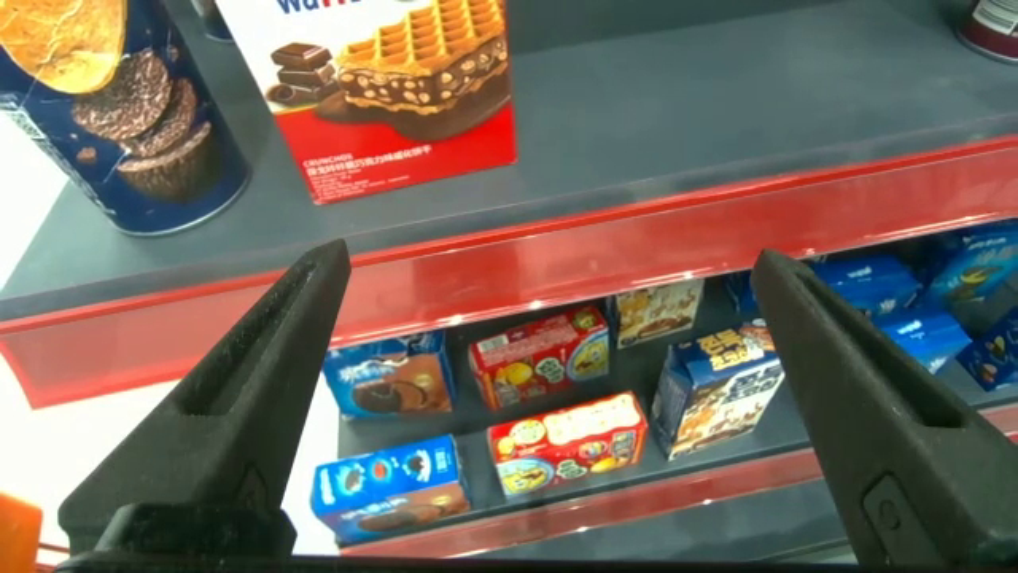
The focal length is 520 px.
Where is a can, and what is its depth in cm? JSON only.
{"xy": [104, 93], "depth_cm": 19.7}
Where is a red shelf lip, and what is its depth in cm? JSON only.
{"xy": [602, 510], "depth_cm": 54.3}
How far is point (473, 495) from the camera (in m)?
0.538
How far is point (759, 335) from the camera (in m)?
0.476
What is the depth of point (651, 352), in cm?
64.6
